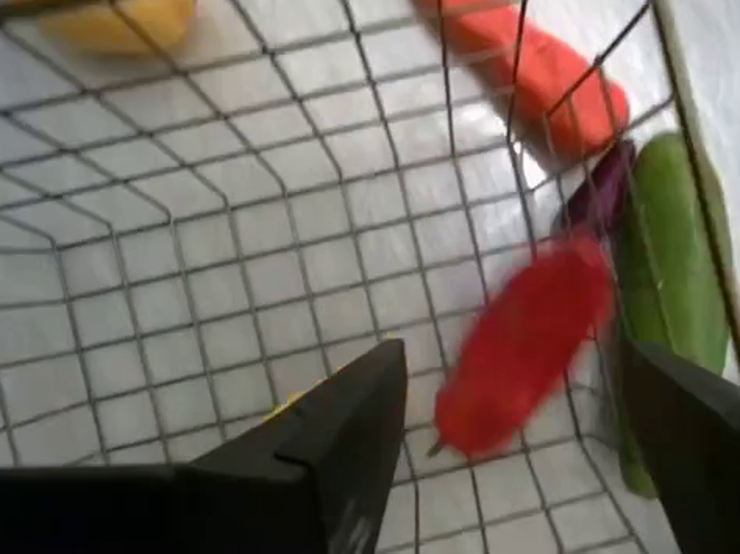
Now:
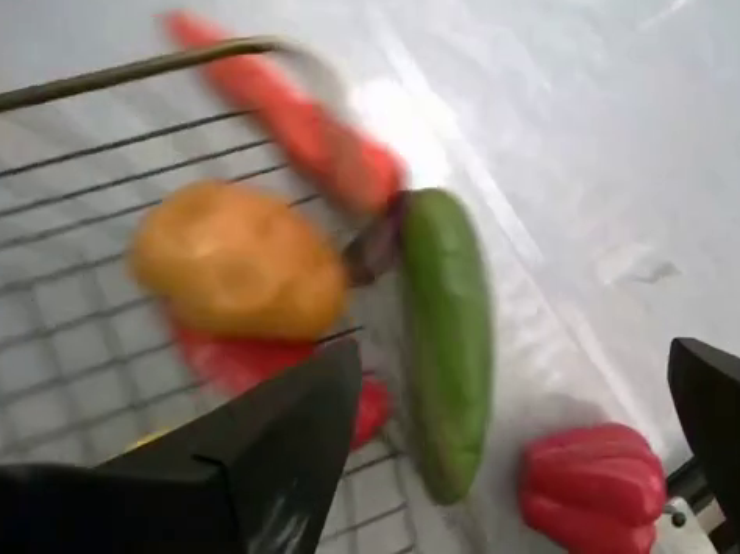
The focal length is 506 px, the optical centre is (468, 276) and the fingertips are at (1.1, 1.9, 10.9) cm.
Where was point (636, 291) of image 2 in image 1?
out of view
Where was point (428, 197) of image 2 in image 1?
[668, 136]
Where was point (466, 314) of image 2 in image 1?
[695, 279]
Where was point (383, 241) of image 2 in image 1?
[608, 185]
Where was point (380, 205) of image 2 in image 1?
[606, 146]
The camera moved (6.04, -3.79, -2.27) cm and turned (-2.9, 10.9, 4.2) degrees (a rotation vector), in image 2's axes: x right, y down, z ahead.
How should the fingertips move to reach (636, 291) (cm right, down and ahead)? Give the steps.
In image 1: out of view, so can't triangulate
Depth by eye ~ 33.0 cm
Right of the camera = (x - centre x) * depth / focal length = (636 - 468) * 33.0 / 506 = 11.0 cm
Down from the camera = (y - centre y) * depth / focal length = (291 - 276) * 33.0 / 506 = 1.0 cm
From the fingertips = (right, down, depth) - fingertips = (11.0, 1.0, 33.0) - (1.1, 1.9, 10.9) = (9.9, -0.9, 22.1) cm
Between the fingers? no
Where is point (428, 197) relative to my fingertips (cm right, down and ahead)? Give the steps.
In image 1: (668, 136)
Lens distortion: small
Corrected for the turn = (668, 136) rotated by (2.9, -10.9, -4.2) degrees = (554, 106)
Shift in x = 554 - 428 = 126 px
Pixels from centre = 554 - 468 = 86 px
Depth = (focal length * move right - pixels from centre * move ahead) / shift = (506 * 6.04 - 86 * (-2.27)) / 126 = (3056.24 - (-195.22)) / 126 = 3251.46 / 126 = 25.8 cm
Right of the camera = (x - centre x) * depth / focal length = (428 - 468) * 25.8 / 506 = -2.0 cm
Down from the camera = (y - centre y) * depth / focal length = (197 - 276) * 25.8 / 506 = -4.0 cm
From the fingertips = (right, down, depth) - fingertips = (-2.0, -4.0, 25.8) - (1.1, 1.9, 10.9) = (-3.1, -5.9, 14.9) cm
Between the fingers? no
